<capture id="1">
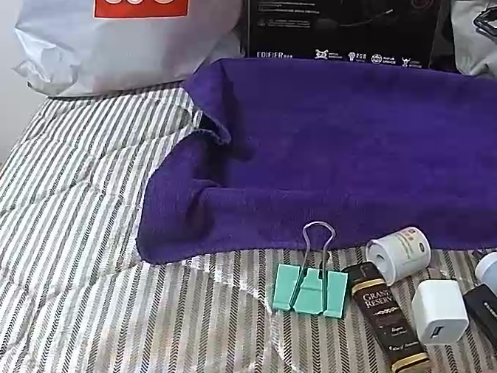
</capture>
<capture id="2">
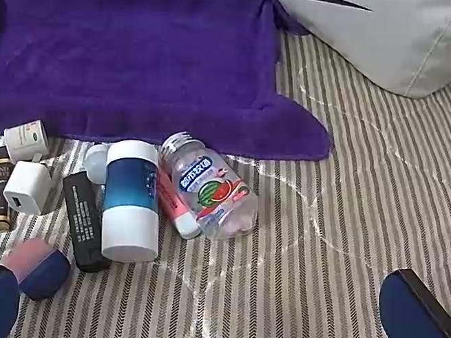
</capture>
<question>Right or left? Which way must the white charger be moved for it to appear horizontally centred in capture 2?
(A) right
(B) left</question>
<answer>A</answer>
